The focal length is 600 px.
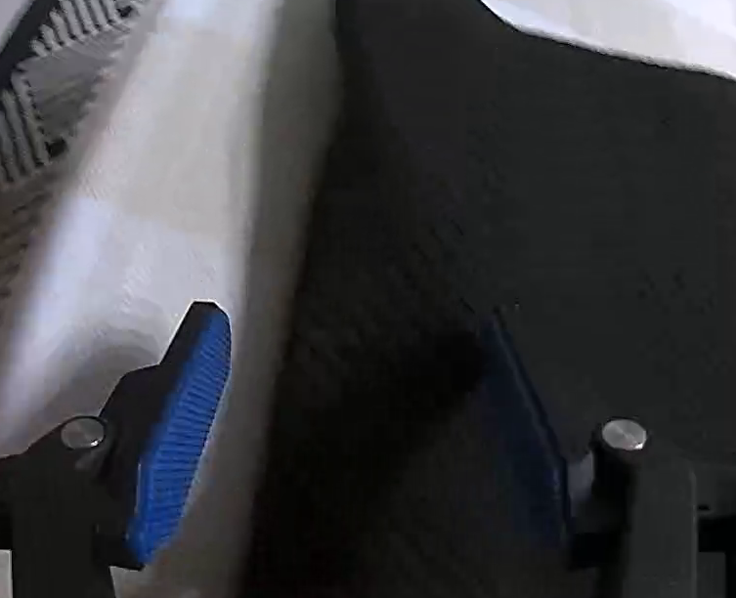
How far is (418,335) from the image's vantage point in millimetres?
156

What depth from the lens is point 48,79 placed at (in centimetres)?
78.0

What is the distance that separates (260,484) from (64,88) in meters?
0.843

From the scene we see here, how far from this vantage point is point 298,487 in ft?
0.476

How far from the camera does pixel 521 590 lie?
0.426 ft

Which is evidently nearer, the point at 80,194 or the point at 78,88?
the point at 80,194

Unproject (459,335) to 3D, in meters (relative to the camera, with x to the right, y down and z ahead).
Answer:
(0.023, 0.010, 0.154)

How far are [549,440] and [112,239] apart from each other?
0.137 metres

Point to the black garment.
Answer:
[568, 252]

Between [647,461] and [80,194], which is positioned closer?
[647,461]

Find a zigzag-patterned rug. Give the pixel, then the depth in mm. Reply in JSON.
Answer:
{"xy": [20, 173], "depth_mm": 717}

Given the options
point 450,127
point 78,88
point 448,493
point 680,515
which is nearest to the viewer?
point 680,515

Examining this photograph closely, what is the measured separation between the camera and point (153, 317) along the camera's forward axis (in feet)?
0.543

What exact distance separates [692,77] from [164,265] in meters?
0.248

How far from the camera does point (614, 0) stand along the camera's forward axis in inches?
11.89

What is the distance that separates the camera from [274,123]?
200 millimetres

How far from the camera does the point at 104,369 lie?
0.507 ft

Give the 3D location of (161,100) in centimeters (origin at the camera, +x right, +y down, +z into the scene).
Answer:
(-7.1, -6.6, 18.9)

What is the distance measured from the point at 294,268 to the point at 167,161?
5.4 centimetres
